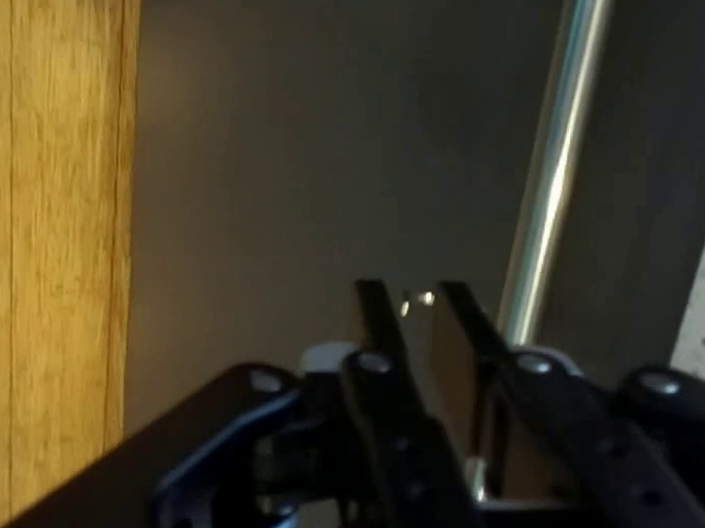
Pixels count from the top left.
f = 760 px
Please report the distance between the lens and the point at (x=150, y=470). Round it. approx. 0.10 meters
Is the point at (x=14, y=59) set back farther from the camera than the point at (x=140, y=487)? yes
Compare the point at (x=662, y=79) with the point at (x=81, y=196): which one is closer to the camera? the point at (x=662, y=79)
So how far away from us is the point at (x=504, y=432) in this picture? Round it. approx. 0.13 meters
